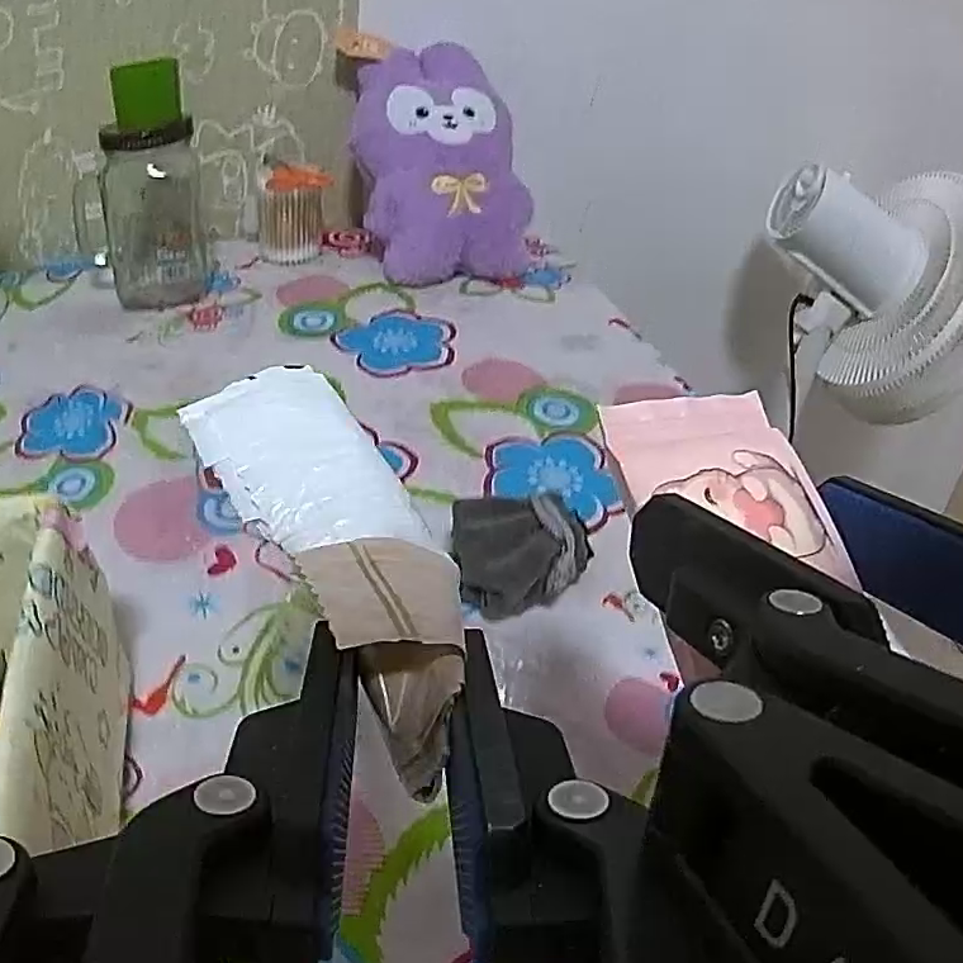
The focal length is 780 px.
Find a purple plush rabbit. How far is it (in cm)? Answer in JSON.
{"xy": [445, 167], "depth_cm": 58.5}
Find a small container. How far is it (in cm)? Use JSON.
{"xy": [288, 210], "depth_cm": 62.2}
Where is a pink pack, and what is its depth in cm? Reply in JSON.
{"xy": [714, 460], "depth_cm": 14.5}
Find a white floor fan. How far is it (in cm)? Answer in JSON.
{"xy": [909, 294], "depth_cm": 64.3}
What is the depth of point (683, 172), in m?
0.76
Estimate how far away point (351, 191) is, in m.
0.71
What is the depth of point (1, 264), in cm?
67.0
